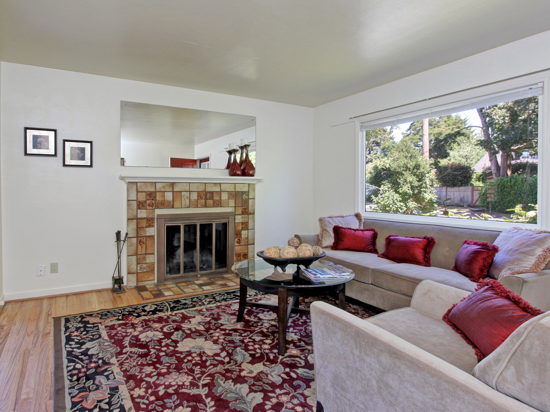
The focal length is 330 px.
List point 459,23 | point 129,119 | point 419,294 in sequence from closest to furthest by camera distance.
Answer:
point 419,294
point 459,23
point 129,119

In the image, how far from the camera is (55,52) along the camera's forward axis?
2978 millimetres

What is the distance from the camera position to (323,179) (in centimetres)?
492

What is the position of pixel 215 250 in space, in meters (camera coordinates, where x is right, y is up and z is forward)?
(-0.79, -0.60, 4.37)

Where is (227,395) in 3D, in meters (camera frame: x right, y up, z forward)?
(-0.26, -1.04, 1.79)

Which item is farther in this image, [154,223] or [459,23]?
[154,223]

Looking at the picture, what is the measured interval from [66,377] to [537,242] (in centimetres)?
323

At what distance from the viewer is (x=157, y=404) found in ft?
5.61

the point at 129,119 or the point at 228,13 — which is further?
the point at 129,119

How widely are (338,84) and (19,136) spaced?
3473 mm

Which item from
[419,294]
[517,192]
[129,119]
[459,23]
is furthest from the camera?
[129,119]

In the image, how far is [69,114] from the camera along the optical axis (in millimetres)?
3478

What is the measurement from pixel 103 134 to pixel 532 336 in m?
3.99

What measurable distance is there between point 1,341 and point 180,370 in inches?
57.7

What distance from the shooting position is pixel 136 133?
3.83 m

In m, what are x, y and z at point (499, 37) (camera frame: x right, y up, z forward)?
(1.85, 1.38, 2.68)

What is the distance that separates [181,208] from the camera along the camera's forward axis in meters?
4.10

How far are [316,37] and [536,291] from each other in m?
2.46

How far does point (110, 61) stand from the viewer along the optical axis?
318cm

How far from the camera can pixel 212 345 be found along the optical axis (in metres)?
2.35

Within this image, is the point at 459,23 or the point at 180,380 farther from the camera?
the point at 459,23

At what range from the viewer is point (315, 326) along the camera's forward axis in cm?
147

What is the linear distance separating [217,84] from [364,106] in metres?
1.87
